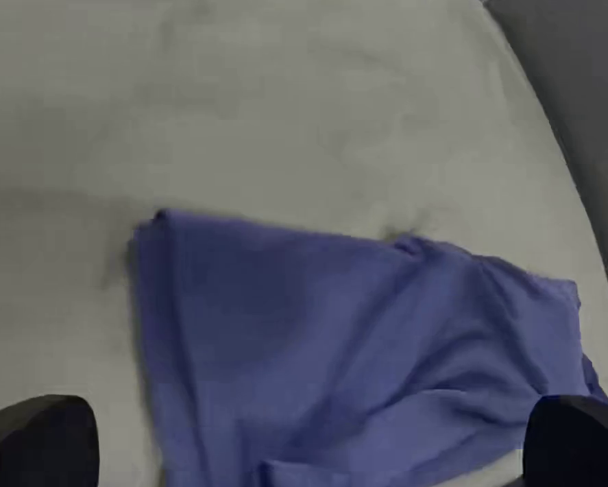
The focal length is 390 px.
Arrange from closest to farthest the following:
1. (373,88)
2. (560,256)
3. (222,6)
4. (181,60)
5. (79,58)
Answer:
1. (79,58)
2. (181,60)
3. (222,6)
4. (373,88)
5. (560,256)

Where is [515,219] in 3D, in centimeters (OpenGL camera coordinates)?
(28.9, 2.8, -48.4)

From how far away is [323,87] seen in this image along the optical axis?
1.000 feet

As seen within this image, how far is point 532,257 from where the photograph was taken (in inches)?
19.14

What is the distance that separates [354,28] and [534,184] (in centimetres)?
44.9

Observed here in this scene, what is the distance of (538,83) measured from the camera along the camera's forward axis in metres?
1.077

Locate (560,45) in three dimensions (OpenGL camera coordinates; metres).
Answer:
(0.864, 0.644, -1.008)

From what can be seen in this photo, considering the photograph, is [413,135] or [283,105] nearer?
[283,105]

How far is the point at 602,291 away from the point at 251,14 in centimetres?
93.3

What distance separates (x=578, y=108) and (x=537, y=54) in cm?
28.0

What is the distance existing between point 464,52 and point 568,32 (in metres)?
0.734

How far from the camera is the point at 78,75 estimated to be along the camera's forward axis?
17.5cm

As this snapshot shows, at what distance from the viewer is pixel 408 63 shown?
1.449 feet

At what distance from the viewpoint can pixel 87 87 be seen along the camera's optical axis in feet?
0.578

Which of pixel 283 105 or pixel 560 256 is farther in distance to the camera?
pixel 560 256

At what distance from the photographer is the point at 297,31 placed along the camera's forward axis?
31.4 cm

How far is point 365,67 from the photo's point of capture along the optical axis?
0.365m

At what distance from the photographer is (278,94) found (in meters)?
0.268

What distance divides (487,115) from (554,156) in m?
0.465

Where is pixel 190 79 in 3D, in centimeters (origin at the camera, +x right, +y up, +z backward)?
(-7.1, 10.1, -22.1)

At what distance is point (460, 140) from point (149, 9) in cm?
38.6

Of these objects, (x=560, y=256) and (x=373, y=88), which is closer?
(x=373, y=88)

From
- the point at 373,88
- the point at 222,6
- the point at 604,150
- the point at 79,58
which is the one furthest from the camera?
the point at 604,150
